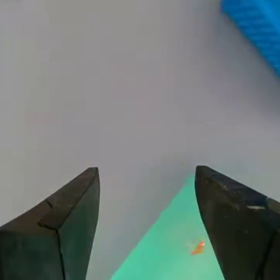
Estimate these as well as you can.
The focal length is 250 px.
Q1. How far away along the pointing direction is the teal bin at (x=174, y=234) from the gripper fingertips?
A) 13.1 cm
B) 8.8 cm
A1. B

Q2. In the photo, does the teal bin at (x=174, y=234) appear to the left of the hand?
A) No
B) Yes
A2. A

